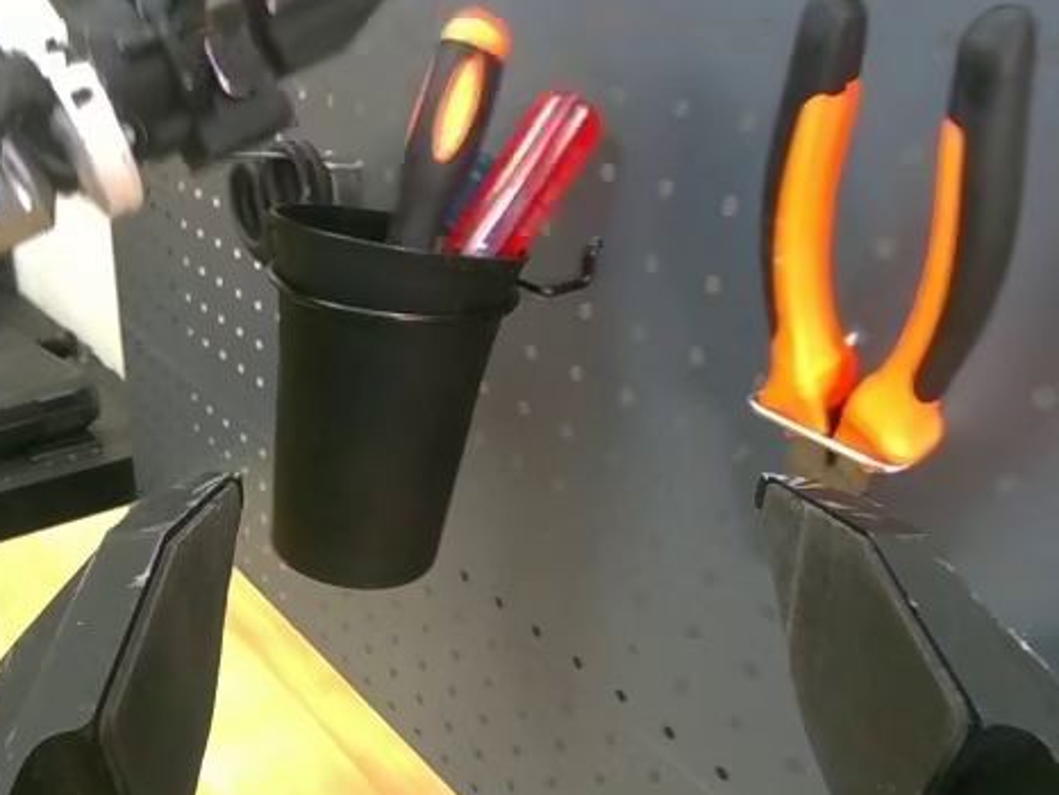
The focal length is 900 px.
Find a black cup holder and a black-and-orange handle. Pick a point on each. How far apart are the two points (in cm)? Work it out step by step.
Black cup holder: at (387, 328), depth: about 26.8 cm
Black-and-orange handle: at (448, 119), depth: about 25.7 cm
Gap across the image: about 6.1 cm
Depth gap = 26.8 - 25.7 = 1.1 cm
Straight-line distance = sqrt(gap across the image^2 + depth gap^2) = sqrt(6.1^2 + 1.1^2) = 6.2 cm
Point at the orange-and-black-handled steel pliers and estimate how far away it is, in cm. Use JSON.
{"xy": [882, 421], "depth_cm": 21.6}
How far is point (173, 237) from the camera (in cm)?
59.3
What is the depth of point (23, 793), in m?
0.07
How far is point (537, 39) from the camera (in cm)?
31.5
